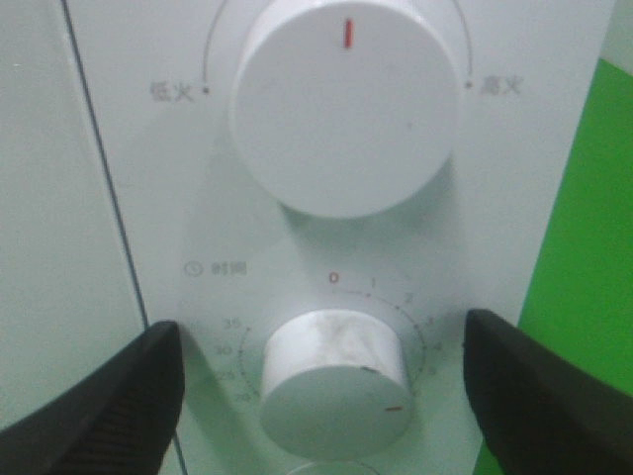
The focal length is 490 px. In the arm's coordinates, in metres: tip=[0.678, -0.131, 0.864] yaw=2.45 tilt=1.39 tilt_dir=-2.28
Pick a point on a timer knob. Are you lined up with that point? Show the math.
Timer knob: pixel (335, 380)
Where the gripper would land, going straight down: (318, 348)
Offset right in the image ≈ 0.003 m
Offset up in the image ≈ -0.010 m
Image right, in the arm's axes = (cos(yaw), sin(yaw)) = (cos(2.45), sin(2.45)) = (-0.770, 0.638)
Image up, in the arm's axes = (-sin(yaw), cos(yaw)) = (-0.638, -0.770)
Move = offset right · image right + offset up · image up = 0.003 · (-0.770, 0.638) + (-0.010) · (-0.638, -0.770) = (0.004, 0.010) m
Target = tip + move = (0.678, -0.131) + (0.004, 0.010) = (0.682, -0.121) m
Distance to move = √(0.004² + 0.010²) = 0.011 m
Lined up (within 0.02 m)? 0.011 < 0.02, so yes
